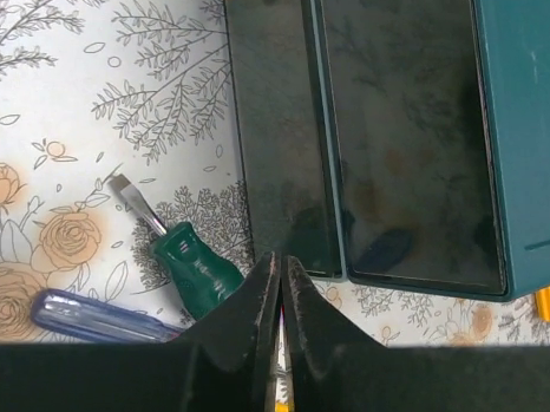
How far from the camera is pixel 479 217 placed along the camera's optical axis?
0.485 feet

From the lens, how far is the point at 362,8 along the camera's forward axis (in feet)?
0.598

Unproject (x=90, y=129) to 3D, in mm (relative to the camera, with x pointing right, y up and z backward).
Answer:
(-93, 39, -234)

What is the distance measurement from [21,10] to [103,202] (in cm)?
9.8

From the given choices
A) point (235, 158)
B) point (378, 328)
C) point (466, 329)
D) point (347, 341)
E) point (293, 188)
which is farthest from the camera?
point (466, 329)

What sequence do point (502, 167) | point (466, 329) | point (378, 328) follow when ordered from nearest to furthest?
point (502, 167) < point (378, 328) < point (466, 329)

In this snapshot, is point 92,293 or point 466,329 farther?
point 466,329

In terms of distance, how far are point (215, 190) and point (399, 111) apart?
12.8 cm

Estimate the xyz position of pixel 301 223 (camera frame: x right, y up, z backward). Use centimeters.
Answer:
(1.3, -0.9, -22.6)

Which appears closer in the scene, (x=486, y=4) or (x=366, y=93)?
(x=486, y=4)

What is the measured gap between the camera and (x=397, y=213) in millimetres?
176

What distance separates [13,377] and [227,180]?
241mm

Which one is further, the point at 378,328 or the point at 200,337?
the point at 378,328

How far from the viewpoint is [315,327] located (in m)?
0.086

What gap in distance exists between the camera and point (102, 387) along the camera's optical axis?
0.104ft

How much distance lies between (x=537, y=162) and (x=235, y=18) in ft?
0.578

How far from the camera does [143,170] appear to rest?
246 mm

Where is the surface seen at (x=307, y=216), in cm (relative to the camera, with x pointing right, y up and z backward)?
(1.6, -0.5, -22.1)

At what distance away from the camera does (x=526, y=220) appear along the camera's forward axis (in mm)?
150

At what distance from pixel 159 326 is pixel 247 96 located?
5.15 inches

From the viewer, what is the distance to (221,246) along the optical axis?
267mm

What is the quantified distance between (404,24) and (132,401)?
16.8 cm

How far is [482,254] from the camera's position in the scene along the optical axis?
148mm
